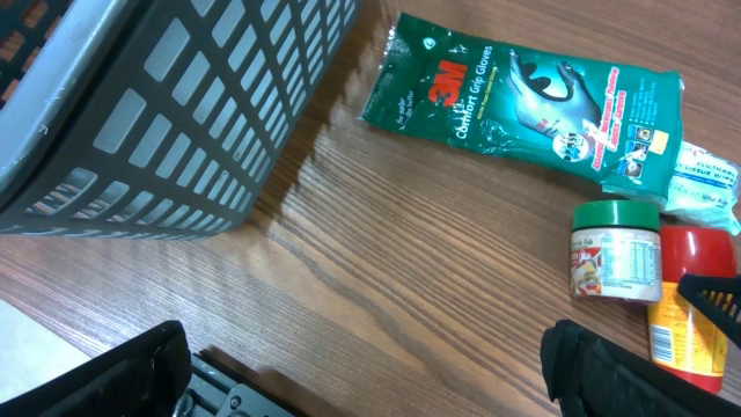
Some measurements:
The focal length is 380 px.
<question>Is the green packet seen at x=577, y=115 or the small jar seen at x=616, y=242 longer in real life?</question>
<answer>The green packet.</answer>
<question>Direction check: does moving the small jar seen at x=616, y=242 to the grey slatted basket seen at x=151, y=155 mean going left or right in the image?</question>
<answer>Left.</answer>
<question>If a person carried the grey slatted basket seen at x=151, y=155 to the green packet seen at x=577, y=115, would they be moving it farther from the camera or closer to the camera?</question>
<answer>Farther.</answer>
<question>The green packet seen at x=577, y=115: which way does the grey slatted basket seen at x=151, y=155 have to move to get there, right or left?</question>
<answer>Right.</answer>
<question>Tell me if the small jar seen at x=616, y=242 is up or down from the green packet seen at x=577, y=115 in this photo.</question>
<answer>Down.</answer>
